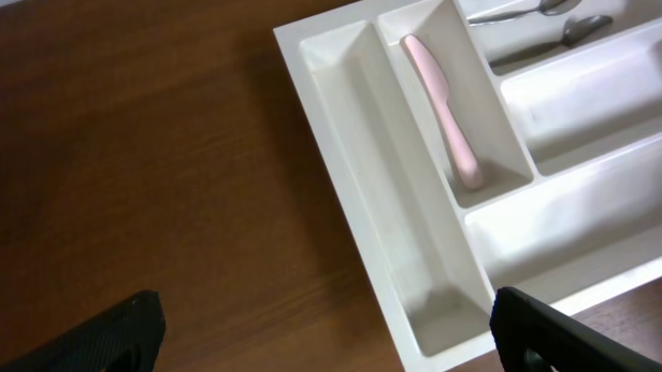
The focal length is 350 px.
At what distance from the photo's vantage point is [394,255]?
345 mm

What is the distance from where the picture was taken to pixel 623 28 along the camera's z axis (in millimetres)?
391

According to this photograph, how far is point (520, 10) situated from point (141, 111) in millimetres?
427

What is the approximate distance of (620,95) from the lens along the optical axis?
380 mm

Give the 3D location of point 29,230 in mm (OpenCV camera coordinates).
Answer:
(-292, 43, 333)

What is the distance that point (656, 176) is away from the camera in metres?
0.368

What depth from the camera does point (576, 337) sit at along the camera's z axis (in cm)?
6.6

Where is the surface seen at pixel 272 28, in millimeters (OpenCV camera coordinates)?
(-63, -170, 374)

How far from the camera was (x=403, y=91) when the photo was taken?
321mm

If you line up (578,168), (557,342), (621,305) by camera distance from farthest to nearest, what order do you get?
(621,305), (578,168), (557,342)

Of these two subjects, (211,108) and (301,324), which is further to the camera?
(211,108)

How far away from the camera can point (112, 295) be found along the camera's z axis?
32.8cm

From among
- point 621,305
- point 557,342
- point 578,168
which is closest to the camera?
point 557,342

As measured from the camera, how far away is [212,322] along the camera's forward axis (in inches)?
12.94

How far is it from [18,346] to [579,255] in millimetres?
546

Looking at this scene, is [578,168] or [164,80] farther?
[164,80]

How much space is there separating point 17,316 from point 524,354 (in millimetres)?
422

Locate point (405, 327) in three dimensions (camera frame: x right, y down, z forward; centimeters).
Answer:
(6.2, 11.8, 29.0)

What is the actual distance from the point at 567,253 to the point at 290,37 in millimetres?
347

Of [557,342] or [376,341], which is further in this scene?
[376,341]

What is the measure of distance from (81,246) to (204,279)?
0.124 meters

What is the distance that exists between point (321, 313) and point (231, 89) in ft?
0.797

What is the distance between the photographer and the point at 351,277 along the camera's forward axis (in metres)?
0.340
